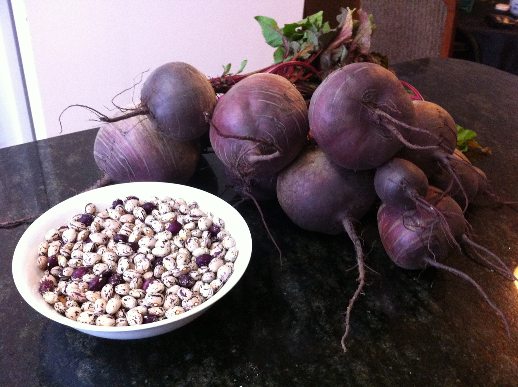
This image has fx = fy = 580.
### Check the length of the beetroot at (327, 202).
17 cm

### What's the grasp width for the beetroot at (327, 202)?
7 cm

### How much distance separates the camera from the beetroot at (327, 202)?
47 cm

